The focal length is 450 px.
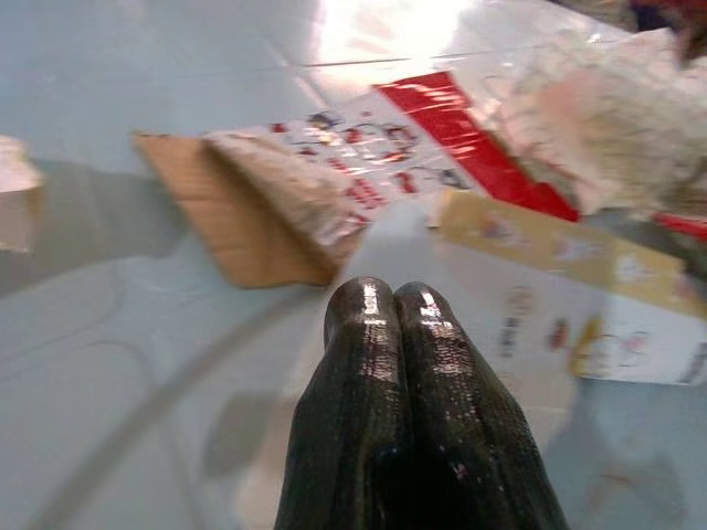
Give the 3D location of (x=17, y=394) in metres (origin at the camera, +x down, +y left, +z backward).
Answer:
(0.031, 0.079, -0.103)

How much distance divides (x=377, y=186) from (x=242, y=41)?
14.7cm

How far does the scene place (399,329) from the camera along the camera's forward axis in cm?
7.8

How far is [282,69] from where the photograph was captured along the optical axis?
0.800 ft

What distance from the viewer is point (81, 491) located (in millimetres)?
93

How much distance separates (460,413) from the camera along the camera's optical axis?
6.1 centimetres

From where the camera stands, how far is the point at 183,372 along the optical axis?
11.6 cm

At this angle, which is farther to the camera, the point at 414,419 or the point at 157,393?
the point at 157,393

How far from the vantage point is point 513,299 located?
5.63 inches

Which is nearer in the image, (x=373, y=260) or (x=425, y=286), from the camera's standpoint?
(x=425, y=286)

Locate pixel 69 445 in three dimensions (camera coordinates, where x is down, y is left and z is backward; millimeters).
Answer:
(41, 64, -99)

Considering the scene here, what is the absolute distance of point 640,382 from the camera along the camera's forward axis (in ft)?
0.47

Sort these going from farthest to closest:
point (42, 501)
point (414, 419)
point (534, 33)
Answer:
point (534, 33)
point (42, 501)
point (414, 419)

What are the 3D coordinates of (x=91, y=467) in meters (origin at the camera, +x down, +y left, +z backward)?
(0.045, 0.058, -0.097)

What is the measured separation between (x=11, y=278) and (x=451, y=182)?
157mm

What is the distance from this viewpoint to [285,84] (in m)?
0.23

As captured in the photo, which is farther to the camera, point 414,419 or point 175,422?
point 175,422

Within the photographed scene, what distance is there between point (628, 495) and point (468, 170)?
5.34 inches

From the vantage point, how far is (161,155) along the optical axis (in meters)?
0.16

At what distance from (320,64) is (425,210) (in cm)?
14.6

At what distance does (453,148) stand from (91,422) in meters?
0.18

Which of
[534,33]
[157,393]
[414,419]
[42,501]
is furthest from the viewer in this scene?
[534,33]
